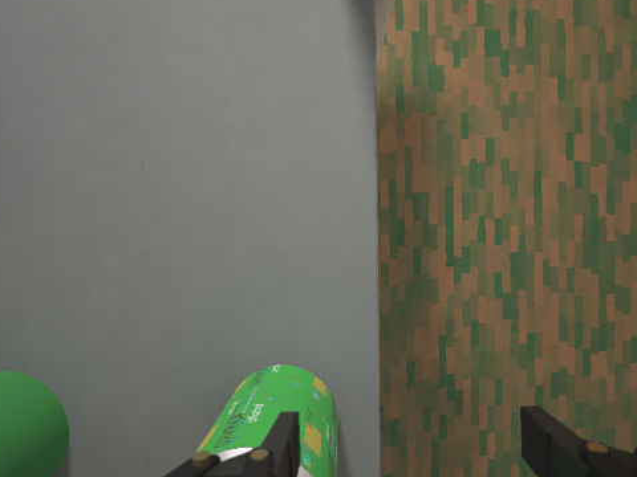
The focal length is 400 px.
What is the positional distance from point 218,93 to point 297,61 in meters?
0.058

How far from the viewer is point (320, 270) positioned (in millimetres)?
271

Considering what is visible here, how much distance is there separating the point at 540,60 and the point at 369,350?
915mm

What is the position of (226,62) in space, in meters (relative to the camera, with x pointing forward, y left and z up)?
(0.271, 0.062, 0.119)

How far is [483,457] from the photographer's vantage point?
2.981 feet

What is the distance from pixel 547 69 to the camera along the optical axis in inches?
34.67

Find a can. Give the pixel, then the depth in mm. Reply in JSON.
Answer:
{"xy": [316, 447], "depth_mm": 189}

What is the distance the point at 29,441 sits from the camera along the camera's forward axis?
250 millimetres

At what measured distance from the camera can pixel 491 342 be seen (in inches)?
35.50

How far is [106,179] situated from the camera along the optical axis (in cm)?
27.7

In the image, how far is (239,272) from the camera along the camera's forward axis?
0.898ft

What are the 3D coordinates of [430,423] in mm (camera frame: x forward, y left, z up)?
(914, -262, -430)

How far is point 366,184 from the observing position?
0.878 ft
